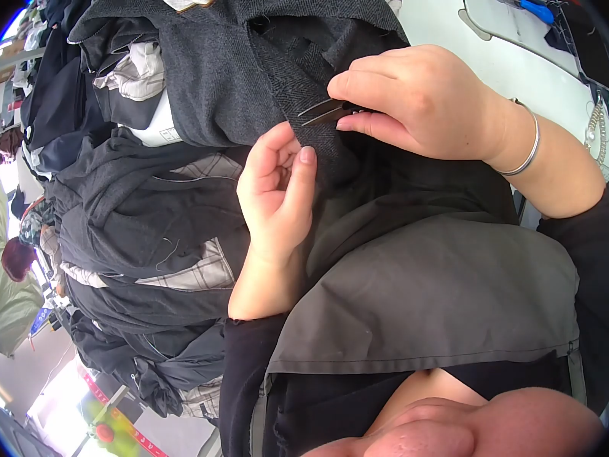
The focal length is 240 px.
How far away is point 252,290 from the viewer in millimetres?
270

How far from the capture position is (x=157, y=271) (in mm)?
322

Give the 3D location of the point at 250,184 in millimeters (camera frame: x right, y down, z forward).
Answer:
(-41, -34, 173)

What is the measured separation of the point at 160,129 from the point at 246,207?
0.883ft

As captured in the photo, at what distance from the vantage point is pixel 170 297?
0.347 m

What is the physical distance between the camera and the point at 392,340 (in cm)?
16.1

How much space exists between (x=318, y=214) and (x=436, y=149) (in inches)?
11.66

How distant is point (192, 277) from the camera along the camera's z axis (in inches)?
14.60

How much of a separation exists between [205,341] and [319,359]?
327 mm

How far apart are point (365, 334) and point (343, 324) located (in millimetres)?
20

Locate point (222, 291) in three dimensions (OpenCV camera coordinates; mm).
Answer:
(-142, 109, 378)

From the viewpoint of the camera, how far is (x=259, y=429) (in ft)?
0.479

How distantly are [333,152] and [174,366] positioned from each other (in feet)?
1.586

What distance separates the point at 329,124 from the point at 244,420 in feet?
0.849

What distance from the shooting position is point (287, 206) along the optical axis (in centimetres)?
17.9

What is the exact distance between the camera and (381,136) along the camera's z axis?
0.497ft

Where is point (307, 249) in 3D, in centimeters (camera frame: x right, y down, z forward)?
(0.5, 3.9, 43.0)

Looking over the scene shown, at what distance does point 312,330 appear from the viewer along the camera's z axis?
0.559ft
